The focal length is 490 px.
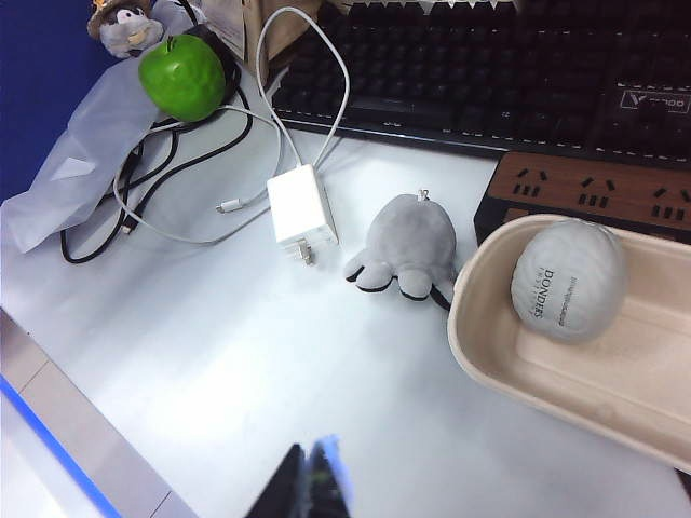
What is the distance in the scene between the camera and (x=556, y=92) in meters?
0.36

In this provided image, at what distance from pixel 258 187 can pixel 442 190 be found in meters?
0.17

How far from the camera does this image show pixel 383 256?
31.4cm

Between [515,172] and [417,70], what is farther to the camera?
[417,70]

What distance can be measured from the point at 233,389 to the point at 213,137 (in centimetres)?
27.6

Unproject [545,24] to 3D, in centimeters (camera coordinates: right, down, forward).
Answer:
(15.2, -18.3, 38.7)

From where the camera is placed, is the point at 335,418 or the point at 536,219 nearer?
the point at 536,219

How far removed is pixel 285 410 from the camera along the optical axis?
13.69 inches

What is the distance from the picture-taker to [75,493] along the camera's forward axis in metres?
0.36

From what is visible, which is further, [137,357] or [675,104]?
[137,357]

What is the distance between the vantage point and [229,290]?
0.41m

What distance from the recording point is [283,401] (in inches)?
13.84

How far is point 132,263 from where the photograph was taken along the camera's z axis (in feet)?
1.52

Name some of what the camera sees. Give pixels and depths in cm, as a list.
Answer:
- beige bowl (648, 400): 28.0 cm
- counter (325, 410): 33.9 cm

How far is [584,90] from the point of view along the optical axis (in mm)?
352

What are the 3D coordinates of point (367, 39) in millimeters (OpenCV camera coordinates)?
(15, -202, 456)

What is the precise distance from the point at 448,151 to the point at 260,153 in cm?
18.6

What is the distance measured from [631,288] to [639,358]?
1.65 inches
